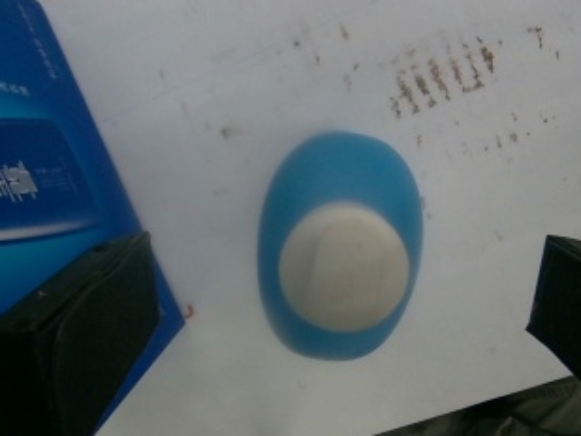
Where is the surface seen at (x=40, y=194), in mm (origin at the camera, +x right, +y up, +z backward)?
(-128, 12, -209)

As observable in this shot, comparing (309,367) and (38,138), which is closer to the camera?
(38,138)

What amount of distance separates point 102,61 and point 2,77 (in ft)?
0.258

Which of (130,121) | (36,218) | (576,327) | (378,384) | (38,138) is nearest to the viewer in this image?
(576,327)

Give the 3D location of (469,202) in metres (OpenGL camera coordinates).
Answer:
(0.124, 0.011, -0.278)

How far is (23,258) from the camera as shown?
0.610ft

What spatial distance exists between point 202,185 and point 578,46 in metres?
0.264

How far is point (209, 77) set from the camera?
0.277 m

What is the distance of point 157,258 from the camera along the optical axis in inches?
11.92

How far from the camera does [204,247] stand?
29.9 cm

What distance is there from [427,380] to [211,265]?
18.4 centimetres

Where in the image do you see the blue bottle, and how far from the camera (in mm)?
(339, 243), 95 mm

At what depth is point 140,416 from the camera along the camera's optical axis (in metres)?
0.328

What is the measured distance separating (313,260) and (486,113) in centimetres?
22.6

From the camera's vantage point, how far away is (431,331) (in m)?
0.297

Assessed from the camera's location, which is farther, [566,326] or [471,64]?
[471,64]

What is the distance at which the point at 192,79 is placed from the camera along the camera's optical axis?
0.278 meters

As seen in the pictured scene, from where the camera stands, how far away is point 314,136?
0.278 m
